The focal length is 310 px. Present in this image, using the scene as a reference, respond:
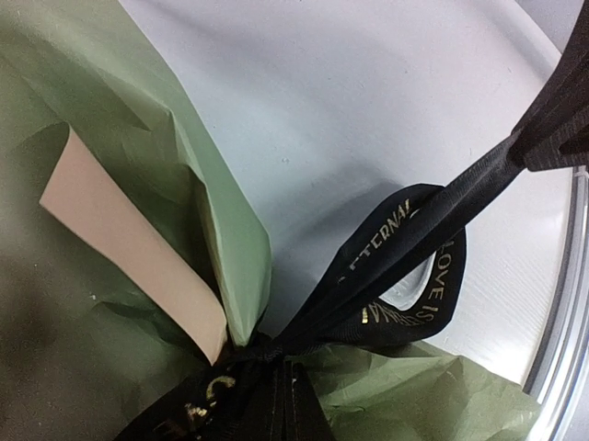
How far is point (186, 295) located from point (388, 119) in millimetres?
157

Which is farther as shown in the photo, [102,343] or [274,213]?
[274,213]

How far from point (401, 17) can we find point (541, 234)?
21.6cm

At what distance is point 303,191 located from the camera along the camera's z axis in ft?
0.516

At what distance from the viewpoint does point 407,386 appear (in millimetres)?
91

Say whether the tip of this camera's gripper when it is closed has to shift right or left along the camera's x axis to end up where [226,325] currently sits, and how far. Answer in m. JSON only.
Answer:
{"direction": "left", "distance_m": 0.018}

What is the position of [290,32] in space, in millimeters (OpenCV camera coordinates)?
(2, -117, 178)

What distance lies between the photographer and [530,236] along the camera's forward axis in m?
0.199

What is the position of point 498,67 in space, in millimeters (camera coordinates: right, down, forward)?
(208, -145, 236)

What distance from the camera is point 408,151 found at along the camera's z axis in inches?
7.09

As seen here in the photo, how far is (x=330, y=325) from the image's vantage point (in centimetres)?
9.1

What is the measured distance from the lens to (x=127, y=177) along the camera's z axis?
0.371 feet

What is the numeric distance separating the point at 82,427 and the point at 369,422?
13.1 centimetres

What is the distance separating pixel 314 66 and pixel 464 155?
11.9 cm

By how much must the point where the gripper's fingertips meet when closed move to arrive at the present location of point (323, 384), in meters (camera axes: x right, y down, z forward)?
(0.012, 0.007, 0.004)

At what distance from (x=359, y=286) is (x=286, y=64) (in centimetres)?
13.8

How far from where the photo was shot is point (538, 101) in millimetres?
85

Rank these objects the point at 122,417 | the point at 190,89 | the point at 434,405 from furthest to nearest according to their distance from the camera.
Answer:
the point at 190,89 > the point at 122,417 > the point at 434,405

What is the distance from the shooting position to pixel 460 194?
8.8 cm

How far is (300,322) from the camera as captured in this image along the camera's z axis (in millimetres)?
94

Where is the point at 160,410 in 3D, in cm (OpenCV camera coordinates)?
(-3.5, 5.5, 7.1)

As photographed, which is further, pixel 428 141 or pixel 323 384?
pixel 428 141

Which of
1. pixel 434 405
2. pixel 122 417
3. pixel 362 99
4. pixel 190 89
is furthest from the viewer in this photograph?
pixel 362 99

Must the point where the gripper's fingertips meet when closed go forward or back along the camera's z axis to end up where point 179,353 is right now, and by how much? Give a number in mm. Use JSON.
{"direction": "forward", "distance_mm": 22}

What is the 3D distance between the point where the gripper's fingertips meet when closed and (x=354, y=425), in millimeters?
35

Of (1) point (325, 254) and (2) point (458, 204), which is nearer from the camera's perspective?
(2) point (458, 204)

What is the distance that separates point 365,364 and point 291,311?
53 mm
